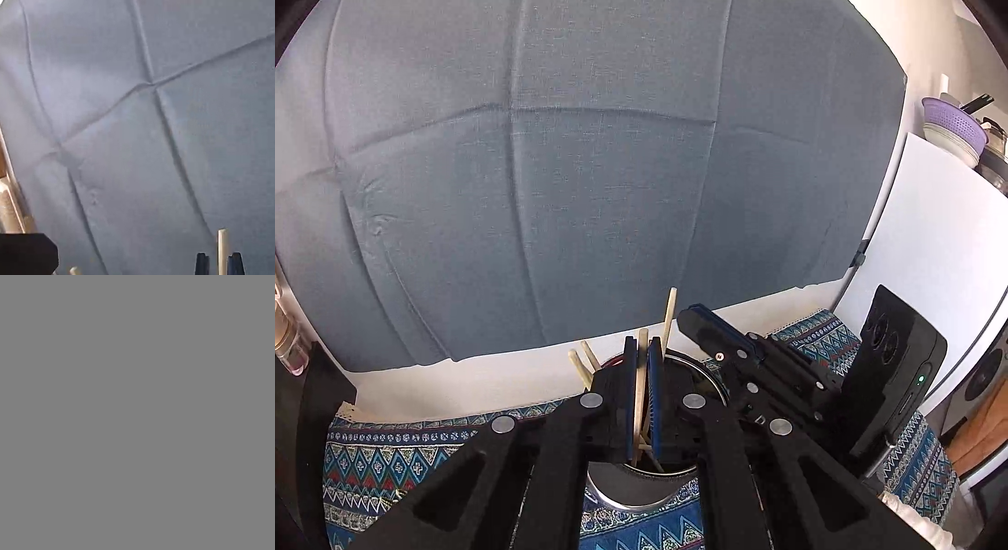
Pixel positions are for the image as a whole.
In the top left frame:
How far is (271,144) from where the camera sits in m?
0.235

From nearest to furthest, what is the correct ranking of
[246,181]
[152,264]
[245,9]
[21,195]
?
[245,9], [246,181], [152,264], [21,195]

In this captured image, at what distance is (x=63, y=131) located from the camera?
1.378 feet

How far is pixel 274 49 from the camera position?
22.2 centimetres

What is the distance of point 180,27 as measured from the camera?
0.276 metres

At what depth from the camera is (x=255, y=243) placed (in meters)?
0.259

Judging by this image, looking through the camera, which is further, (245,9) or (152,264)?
(152,264)

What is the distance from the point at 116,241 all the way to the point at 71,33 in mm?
276

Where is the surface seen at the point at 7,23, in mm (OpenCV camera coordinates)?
(-242, -210, 498)

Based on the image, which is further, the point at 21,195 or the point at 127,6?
the point at 21,195

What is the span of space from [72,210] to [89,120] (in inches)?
5.83

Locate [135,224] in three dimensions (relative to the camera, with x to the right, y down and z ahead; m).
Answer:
(-0.004, 0.104, 0.358)

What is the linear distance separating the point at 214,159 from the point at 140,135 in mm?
88

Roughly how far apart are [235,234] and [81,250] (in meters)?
0.272

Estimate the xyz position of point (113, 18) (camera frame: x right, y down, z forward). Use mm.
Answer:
(-32, -134, 330)

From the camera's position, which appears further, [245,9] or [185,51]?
[185,51]

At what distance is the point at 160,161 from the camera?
0.314 metres

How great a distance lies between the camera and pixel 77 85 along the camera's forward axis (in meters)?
0.384

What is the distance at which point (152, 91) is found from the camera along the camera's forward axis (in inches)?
12.09

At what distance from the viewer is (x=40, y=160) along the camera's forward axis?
1.565ft

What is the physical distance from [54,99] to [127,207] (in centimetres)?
18.4

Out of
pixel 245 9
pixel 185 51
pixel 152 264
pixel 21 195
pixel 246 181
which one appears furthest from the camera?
pixel 21 195

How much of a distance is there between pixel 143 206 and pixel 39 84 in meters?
0.244
